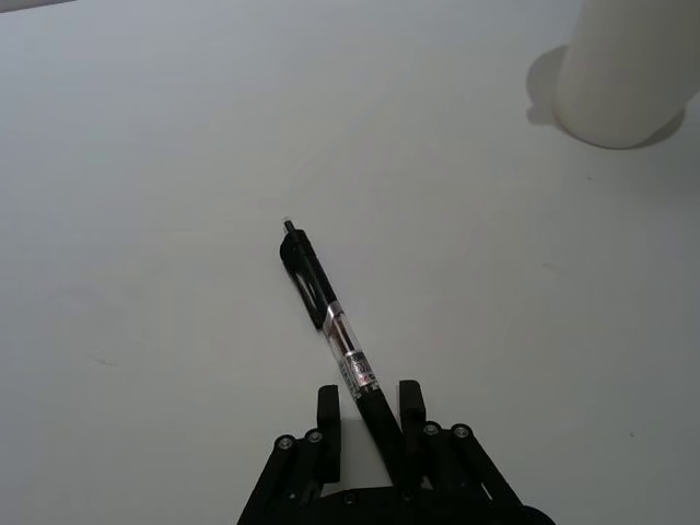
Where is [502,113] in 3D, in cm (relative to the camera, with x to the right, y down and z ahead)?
(8.9, -8.4, 25.4)

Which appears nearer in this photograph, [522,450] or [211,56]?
[522,450]

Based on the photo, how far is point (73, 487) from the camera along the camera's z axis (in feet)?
0.526

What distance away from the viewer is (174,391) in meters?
0.177

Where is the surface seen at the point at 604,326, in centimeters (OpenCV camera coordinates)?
(11.3, 3.1, 19.1)

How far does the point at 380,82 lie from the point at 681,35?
5.87 inches

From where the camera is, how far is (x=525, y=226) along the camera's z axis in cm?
21.6

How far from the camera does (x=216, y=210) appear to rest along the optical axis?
0.217 meters

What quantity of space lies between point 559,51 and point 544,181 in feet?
0.372

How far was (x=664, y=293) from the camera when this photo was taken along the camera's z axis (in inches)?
7.83

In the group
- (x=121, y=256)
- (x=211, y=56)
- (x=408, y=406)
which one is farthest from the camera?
(x=211, y=56)

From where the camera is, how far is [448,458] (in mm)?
137

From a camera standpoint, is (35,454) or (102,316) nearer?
(35,454)

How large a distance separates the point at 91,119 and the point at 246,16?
0.418 feet

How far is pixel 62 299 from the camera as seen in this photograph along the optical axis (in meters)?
0.193

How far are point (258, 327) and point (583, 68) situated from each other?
0.204 metres

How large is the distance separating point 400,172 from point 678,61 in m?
0.130

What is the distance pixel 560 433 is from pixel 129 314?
188 millimetres

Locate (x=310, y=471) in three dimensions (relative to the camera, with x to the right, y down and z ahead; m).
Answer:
(-0.013, 0.067, 0.133)

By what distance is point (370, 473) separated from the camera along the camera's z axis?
166mm

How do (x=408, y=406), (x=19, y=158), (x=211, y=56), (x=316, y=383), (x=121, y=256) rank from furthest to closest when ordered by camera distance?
(x=211, y=56) → (x=19, y=158) → (x=121, y=256) → (x=316, y=383) → (x=408, y=406)

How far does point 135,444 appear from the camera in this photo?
0.167 m

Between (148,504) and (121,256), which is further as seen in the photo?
(121,256)
